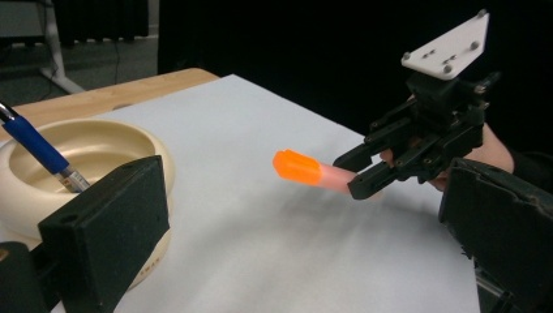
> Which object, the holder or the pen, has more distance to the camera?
Of the holder and the pen, the more distant from the viewpoint is the holder.
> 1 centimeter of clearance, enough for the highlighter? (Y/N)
N
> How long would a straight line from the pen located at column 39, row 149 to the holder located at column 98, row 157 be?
The 3D distance between the pen and the holder comes to 5.5 centimeters.
